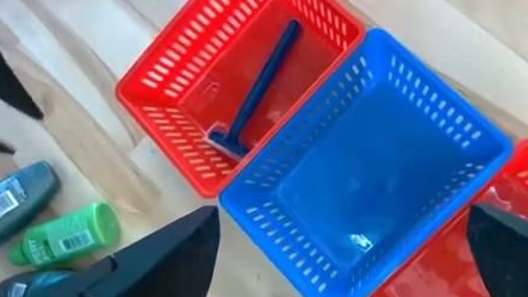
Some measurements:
> To place the thin dark stick located at (256, 97) at the blue basket located at (300, 234), would a person move it down or up in the picture? Answer in JSON.
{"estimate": "down"}
> Quick check: is the gripper on the right side of the thin dark stick located at (256, 97)? Answer in JSON.
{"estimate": true}
> Determine whether the blue basket located at (300, 234) lies to the right or left of the gripper in image coordinates. Answer in JSON.
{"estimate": "left"}
> Is advancing the gripper 30 centimeters enough to take its fingertips past the blue basket located at (300, 234)? Answer in JSON.
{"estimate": true}
